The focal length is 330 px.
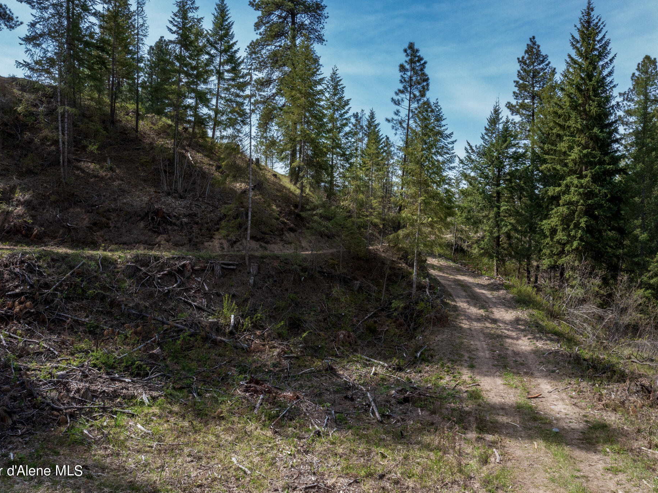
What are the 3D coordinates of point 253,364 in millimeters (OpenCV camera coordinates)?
(-2995, 4712, 13352)

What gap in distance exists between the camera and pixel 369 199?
23.7 metres

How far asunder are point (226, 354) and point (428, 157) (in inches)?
591

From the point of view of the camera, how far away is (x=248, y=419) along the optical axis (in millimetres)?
9818

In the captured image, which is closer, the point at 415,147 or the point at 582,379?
the point at 582,379

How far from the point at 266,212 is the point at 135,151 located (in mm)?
11554

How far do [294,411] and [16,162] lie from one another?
877 inches

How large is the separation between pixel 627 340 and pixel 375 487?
44.7 feet

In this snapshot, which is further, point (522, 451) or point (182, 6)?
point (182, 6)

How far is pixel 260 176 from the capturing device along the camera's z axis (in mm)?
22290

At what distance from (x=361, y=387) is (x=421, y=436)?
3.33 meters

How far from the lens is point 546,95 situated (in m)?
25.9

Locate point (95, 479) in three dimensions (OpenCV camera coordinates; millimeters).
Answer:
(-4664, 4672, 6744)

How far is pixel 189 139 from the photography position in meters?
29.6

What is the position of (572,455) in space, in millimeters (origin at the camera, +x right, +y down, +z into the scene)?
(6516, 5579, 8809)

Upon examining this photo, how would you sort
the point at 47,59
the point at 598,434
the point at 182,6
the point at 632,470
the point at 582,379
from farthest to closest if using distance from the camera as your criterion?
the point at 182,6, the point at 47,59, the point at 582,379, the point at 598,434, the point at 632,470

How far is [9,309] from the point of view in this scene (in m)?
11.2

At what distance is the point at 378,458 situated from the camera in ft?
28.0

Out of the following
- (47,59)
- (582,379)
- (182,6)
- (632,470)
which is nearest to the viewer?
(632,470)

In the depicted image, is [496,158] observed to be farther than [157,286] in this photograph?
Yes

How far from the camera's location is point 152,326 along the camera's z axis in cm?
1348

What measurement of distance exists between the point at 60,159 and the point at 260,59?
1405 centimetres

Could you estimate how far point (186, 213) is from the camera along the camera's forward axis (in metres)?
21.6
